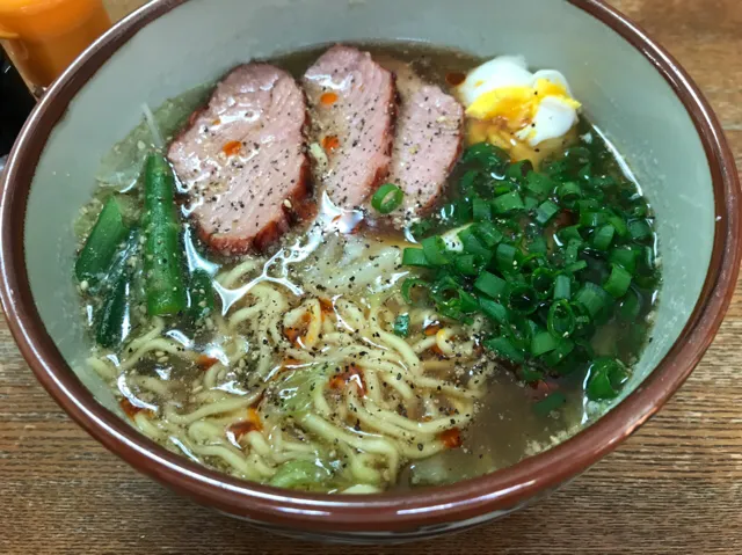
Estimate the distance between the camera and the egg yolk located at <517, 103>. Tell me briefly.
About 318 mm from the camera.

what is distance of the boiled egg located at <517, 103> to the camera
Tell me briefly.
318 mm, roughly.

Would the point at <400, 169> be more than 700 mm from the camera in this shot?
nope

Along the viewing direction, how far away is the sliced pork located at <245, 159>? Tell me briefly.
Maybe 315 mm.

